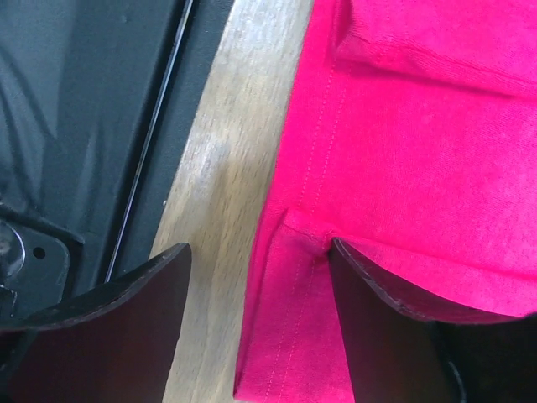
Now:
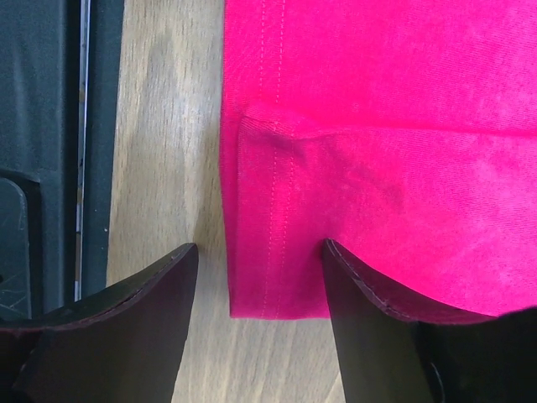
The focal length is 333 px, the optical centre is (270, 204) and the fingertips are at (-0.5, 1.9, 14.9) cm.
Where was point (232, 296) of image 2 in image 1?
[237, 379]
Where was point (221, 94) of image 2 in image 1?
[264, 202]
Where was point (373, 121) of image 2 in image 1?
[393, 242]
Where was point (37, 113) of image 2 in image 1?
[97, 186]
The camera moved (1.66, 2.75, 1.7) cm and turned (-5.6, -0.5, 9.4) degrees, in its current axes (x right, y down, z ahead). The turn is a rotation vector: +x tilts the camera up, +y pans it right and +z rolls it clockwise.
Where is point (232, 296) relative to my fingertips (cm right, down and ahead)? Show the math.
Same point in image 1: (237, 379)
Lens distortion: small
With the camera's turn undone = (237, 379) rotated by (5.6, 0.5, -9.4) degrees = (266, 342)
Disparity in y = 342 - 296 = 46 px
Pixels from centre = 342 - 204 = 138 px
Depth = (focal length * move down - pixels from centre * move ahead) / disparity = (333 * 2.75 - 138 * 1.7) / 46 = (915.75 - 234.6) / 46 = 681.15 / 46 = 14.8 cm
Right of the camera = (x - centre x) * depth / focal length = (232 - 270) * 14.8 / 333 = -1.7 cm
Down from the camera = (y - centre y) * depth / focal length = (296 - 204) * 14.8 / 333 = 4.1 cm
From the fingertips = (right, down, depth) - fingertips = (-1.7, 4.1, 14.8) - (-0.5, 1.9, 14.9) = (-1.2, 2.2, -0.1) cm
Between the fingers? maybe
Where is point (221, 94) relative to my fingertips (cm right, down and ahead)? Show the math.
Same point in image 1: (264, 202)
Lens distortion: small
With the camera's turn undone = (264, 202) rotated by (5.6, 0.5, -9.4) degrees = (264, 170)
Disparity in y = 170 - 94 = 76 px
Pixels from centre = 170 - 204 = -34 px
Depth = (focal length * move down - pixels from centre * move ahead) / disparity = (333 * 2.75 - (-34) * 1.7) / 76 = (915.75 - (-57.8)) / 76 = 973.55 / 76 = 12.8 cm
Right of the camera = (x - centre x) * depth / focal length = (221 - 270) * 12.8 / 333 = -1.9 cm
Down from the camera = (y - centre y) * depth / focal length = (94 - 204) * 12.8 / 333 = -4.2 cm
From the fingertips = (right, down, depth) - fingertips = (-1.9, -4.2, 12.8) - (-0.5, 1.9, 14.9) = (-1.4, -6.1, -2.1) cm
Between the fingers? no
